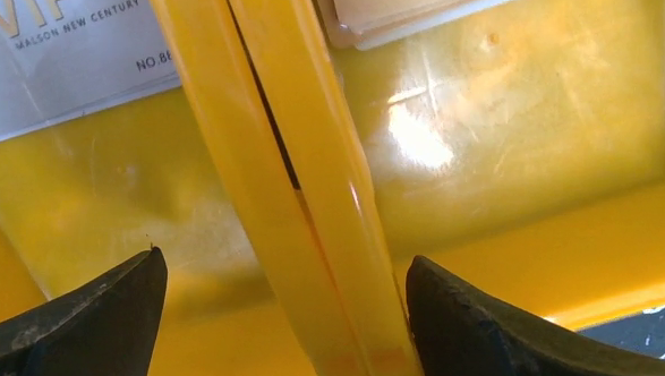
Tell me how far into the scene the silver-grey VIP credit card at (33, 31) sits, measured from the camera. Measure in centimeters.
The silver-grey VIP credit card at (33, 31) sits about 13.3 cm away.

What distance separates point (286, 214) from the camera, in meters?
0.091 m.

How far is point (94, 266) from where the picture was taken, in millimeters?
Somewhere near 166 mm.

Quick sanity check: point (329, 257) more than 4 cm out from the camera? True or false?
True.

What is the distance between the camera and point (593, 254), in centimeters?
Somewhere near 14.9 cm.

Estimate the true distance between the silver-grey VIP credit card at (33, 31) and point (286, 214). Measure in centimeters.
Roughly 10.1 cm in a straight line.

